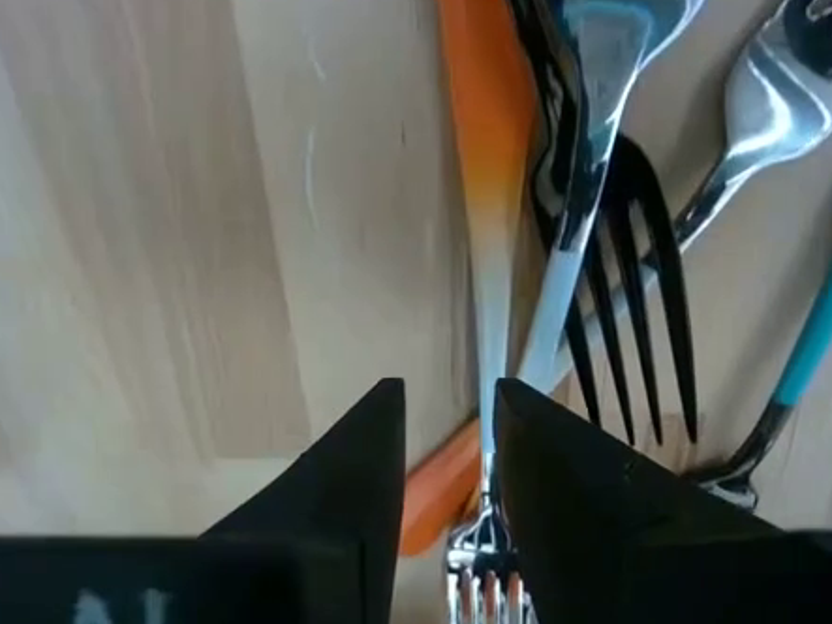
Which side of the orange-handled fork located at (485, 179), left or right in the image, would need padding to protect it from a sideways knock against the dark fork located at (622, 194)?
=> Right
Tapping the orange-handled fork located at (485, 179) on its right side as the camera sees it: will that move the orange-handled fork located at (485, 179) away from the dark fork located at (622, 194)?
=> Yes
